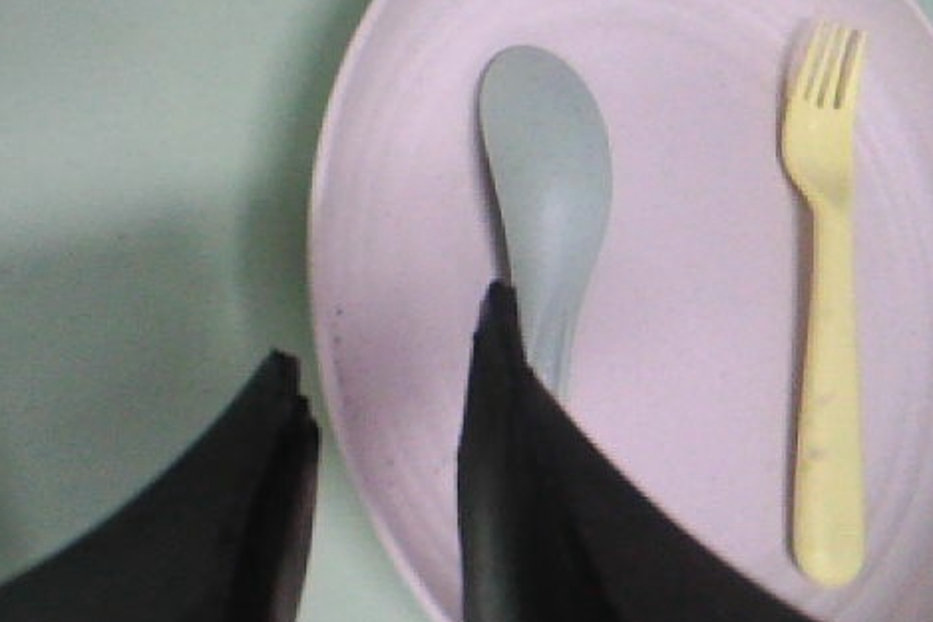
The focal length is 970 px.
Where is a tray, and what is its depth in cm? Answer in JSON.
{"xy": [72, 2], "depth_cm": 19.9}
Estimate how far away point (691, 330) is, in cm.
26.2
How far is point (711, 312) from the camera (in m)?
0.267
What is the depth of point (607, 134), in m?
0.248
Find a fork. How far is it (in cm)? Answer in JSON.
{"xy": [828, 519], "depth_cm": 26.3}
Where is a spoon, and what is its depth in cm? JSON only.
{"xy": [544, 134], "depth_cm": 23.1}
